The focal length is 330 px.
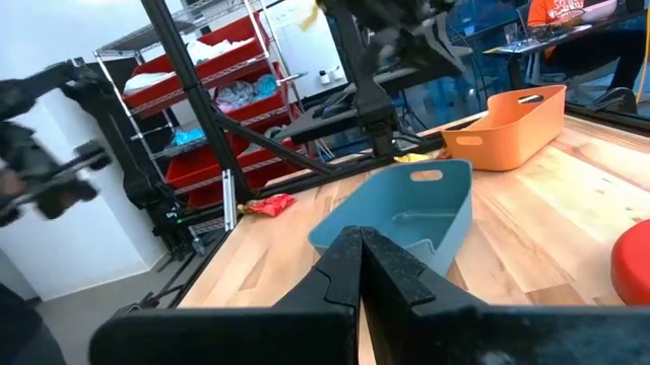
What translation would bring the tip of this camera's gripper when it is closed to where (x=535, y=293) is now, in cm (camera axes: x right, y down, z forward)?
(17.5, 8.0, 18.5)

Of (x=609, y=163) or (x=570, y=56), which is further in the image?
(x=570, y=56)

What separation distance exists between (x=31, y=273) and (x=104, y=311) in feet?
3.541

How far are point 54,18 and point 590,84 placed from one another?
348.0cm

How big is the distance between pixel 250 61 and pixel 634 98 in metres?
1.973

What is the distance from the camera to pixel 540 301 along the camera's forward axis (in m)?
0.285

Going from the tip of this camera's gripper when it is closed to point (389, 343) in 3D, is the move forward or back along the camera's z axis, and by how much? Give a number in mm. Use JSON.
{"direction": "back", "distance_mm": 37}

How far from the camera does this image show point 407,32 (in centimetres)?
39.0

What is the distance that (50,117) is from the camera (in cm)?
232.6

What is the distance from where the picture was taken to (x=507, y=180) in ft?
1.623

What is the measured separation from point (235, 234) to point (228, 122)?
0.821 ft

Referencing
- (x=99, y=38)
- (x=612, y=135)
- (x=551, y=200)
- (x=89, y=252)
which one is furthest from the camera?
(x=89, y=252)

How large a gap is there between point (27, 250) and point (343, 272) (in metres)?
3.712

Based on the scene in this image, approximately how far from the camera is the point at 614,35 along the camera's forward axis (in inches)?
71.54

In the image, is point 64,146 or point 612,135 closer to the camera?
point 612,135

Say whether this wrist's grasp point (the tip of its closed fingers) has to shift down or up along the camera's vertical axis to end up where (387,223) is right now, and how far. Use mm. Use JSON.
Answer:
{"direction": "down", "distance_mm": 39}

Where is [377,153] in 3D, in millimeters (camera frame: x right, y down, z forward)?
(109, -68, 747)

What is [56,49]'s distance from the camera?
2257 millimetres

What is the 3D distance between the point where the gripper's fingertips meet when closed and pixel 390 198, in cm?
38.4

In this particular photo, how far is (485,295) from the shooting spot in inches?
12.27

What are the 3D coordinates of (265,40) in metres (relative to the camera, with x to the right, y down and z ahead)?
(-0.416, -0.945, 2.166)

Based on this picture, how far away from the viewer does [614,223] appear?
0.337 m

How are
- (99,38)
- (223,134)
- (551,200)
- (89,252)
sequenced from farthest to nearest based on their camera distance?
(89,252) > (99,38) > (223,134) > (551,200)

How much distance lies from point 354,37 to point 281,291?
507 mm

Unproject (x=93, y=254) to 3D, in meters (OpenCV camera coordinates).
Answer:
(-1.940, 0.589, 2.706)

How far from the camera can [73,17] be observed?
2257 millimetres

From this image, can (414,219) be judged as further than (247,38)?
No
